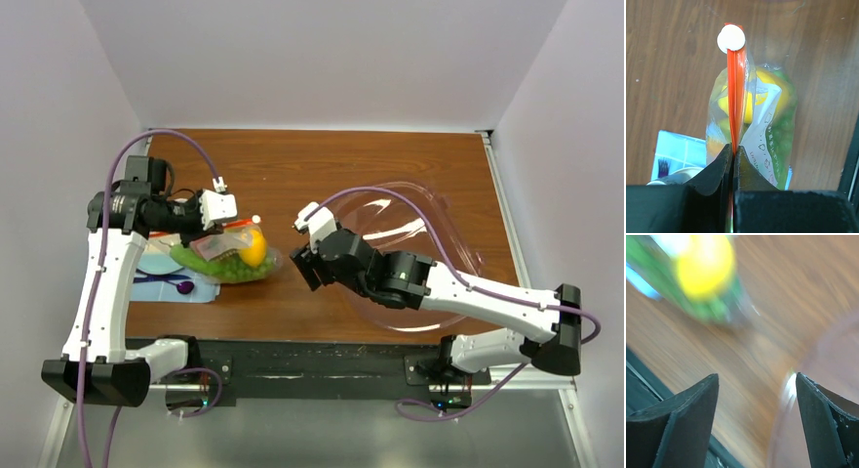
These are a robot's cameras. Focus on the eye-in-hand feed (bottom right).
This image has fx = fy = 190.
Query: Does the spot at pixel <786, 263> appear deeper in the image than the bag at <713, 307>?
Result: Yes.
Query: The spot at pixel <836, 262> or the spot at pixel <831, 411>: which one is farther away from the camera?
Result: The spot at pixel <836, 262>.
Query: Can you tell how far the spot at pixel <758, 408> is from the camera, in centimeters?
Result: About 35.9 cm.
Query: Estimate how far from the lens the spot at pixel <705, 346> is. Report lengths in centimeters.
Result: About 38.2 cm.
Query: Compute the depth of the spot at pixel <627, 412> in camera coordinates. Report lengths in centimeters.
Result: About 36.1 cm.
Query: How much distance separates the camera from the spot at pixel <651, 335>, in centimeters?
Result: About 38.8 cm.
